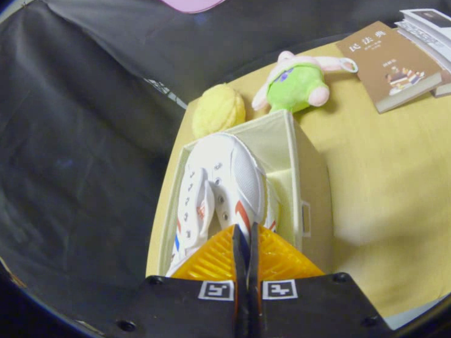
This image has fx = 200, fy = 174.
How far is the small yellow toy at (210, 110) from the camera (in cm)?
52.3
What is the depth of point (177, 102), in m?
0.969
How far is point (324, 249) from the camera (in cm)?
22.0
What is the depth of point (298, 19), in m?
0.554
